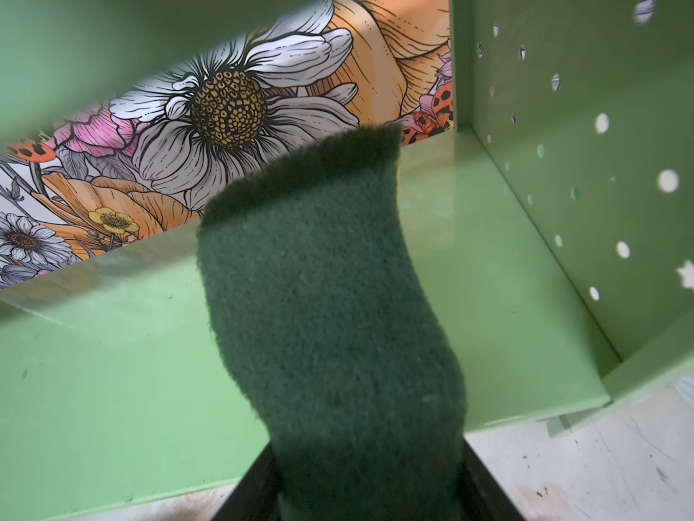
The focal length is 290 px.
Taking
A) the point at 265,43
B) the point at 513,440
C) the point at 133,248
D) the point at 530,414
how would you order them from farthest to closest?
the point at 265,43 → the point at 133,248 → the point at 513,440 → the point at 530,414

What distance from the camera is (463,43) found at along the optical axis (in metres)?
0.187

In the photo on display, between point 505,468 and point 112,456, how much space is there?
25.5cm

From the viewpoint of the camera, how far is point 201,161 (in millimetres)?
437

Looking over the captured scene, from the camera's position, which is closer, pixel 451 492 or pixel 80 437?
pixel 451 492

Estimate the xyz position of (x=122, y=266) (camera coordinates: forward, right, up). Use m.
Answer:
(0.269, -0.195, -0.006)

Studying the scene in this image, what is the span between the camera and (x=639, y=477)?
0.574ft

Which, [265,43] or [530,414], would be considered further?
[265,43]

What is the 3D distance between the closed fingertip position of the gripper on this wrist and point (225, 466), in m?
0.093

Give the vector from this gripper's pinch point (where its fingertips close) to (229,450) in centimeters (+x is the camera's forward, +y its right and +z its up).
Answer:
(5.6, -6.5, -3.5)

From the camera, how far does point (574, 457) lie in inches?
7.55

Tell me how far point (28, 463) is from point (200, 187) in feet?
1.180

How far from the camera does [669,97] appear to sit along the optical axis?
70mm

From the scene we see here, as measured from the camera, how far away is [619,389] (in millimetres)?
101

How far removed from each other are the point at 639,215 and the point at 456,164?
0.132m

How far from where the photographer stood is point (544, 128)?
130mm

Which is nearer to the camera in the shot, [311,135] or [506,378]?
[506,378]

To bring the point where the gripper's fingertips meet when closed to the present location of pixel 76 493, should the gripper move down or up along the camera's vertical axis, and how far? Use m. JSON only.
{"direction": "down", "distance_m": 0.064}

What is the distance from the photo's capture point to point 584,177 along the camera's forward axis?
11.0 cm

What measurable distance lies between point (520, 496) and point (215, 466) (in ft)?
0.664

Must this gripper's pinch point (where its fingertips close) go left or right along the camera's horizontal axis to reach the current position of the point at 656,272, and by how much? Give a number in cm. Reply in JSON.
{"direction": "right", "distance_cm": 9.3}

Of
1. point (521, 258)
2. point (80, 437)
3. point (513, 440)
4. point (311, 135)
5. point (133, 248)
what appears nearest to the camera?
point (521, 258)

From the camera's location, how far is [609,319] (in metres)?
0.115

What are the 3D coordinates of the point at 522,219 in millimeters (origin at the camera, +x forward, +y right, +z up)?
(166, 104, 22)

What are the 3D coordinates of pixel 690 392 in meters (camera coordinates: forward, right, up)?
(0.189, 0.249, -0.088)

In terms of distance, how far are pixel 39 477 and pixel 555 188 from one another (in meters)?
0.320

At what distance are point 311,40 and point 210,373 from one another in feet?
1.088
